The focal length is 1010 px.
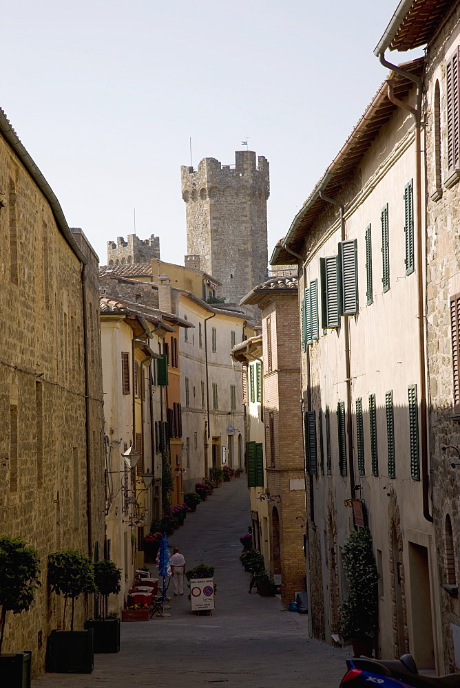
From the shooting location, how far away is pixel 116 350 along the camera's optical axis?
3075 centimetres

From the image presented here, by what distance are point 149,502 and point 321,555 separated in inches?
769

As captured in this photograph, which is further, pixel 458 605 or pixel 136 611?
pixel 136 611

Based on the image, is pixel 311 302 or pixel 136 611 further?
pixel 136 611

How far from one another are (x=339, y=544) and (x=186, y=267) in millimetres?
50670

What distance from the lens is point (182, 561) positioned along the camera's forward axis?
33594 millimetres

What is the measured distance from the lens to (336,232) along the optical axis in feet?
65.8

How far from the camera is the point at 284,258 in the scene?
26156 mm

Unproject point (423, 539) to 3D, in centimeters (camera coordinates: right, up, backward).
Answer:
(255, -258, -1327)

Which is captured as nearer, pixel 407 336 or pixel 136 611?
pixel 407 336

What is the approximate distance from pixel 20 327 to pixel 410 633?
22.9ft

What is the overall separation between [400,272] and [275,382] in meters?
18.7

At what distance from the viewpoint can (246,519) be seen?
157 feet

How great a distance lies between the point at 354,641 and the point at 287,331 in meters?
16.0

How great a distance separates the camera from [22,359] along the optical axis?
47.1ft

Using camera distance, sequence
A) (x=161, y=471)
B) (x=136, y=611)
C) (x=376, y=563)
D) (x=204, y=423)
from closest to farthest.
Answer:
(x=376, y=563) < (x=136, y=611) < (x=161, y=471) < (x=204, y=423)

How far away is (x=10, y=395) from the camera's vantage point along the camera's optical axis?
13.4 m

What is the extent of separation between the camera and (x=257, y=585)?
110 feet

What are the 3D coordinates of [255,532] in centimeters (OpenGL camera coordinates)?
(99, -725, -3869)

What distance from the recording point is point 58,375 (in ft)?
60.5

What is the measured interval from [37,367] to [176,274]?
52720 millimetres

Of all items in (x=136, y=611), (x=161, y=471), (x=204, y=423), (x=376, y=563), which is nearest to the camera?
(x=376, y=563)

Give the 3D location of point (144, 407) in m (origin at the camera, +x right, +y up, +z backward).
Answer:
(-3.40, -2.53, -40.03)
